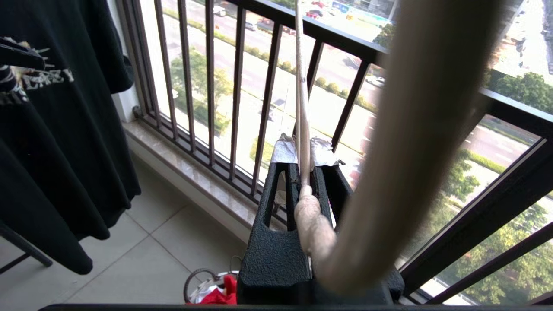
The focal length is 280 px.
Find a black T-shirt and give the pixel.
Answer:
[56,151]

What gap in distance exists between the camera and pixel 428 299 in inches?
37.48
